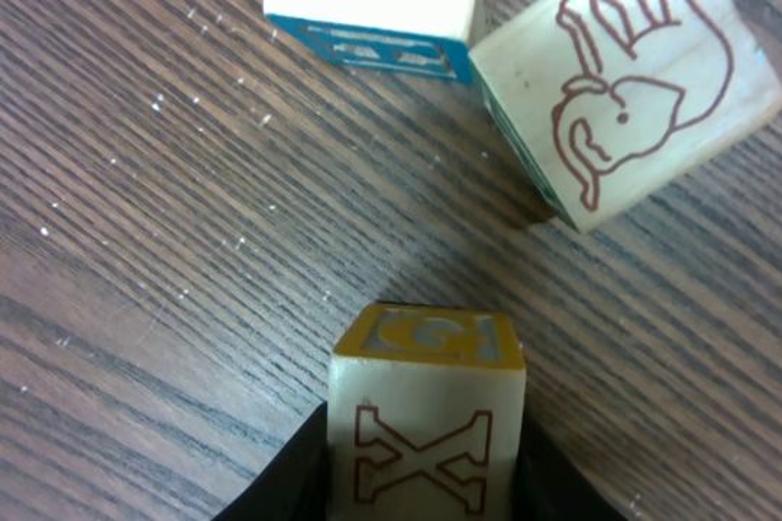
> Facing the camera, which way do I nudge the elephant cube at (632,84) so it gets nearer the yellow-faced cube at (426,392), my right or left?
right
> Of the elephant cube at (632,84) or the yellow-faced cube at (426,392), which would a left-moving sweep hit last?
the yellow-faced cube
